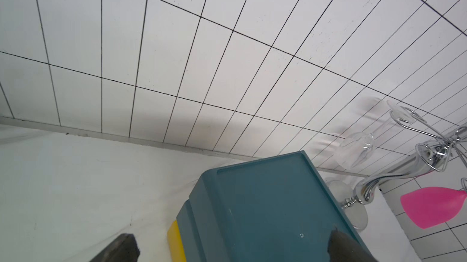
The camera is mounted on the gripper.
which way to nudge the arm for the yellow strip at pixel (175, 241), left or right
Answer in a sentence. Relative to the end effector, the yellow strip at pixel (175, 241) falls on the left.
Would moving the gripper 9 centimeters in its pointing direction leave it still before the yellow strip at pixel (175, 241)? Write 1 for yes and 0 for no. 1
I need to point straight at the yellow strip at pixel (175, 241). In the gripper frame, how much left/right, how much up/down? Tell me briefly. Move 8.1 centimeters to the left and 22.9 centimeters down.
